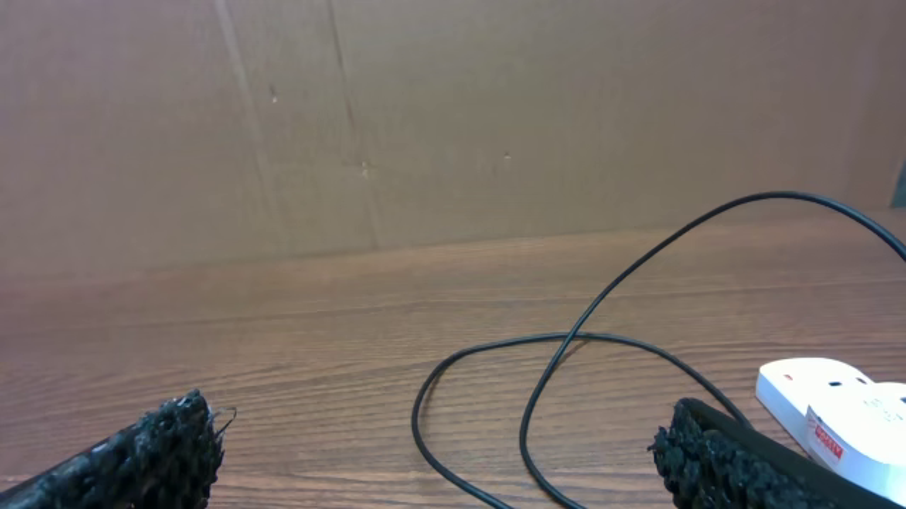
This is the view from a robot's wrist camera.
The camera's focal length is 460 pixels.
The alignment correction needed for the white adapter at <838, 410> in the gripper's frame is 21.1 centimetres to the right and 11.0 centimetres down.
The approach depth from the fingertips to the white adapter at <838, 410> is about 11.9 centimetres.
